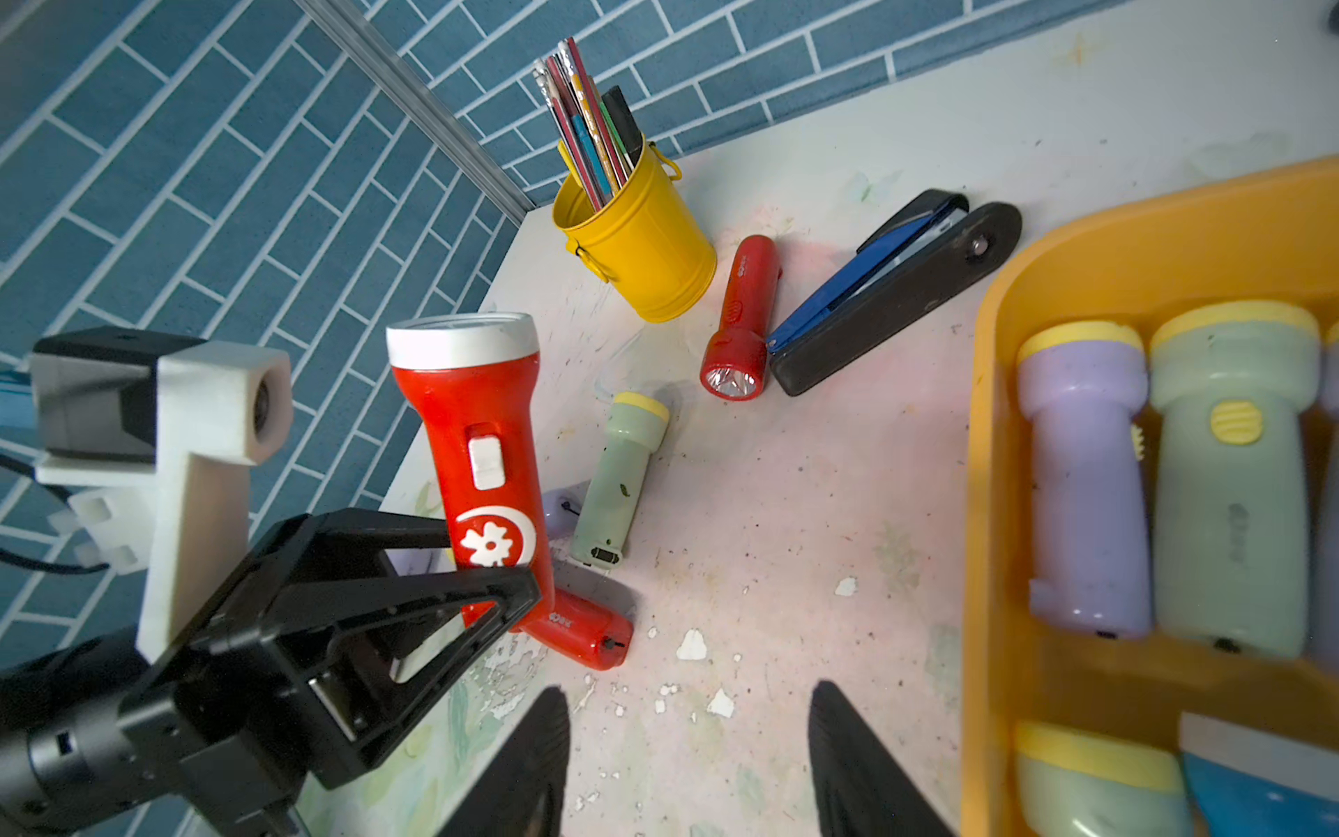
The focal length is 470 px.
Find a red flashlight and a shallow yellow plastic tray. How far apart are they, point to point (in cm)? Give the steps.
Red flashlight: pixel (736, 350), depth ≈ 32.5 cm
Shallow yellow plastic tray: pixel (1090, 277), depth ≈ 21.3 cm
Offset in the image plane ≈ 14.6 cm
Depth offset = 32.5 − 21.3 = 11.2 cm
Distance = √(offset in the image plane² + depth offset²) = √(14.6² + 11.2²) = 18.4 cm
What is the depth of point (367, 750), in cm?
15.9
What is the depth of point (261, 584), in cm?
15.7
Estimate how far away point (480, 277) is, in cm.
73.6
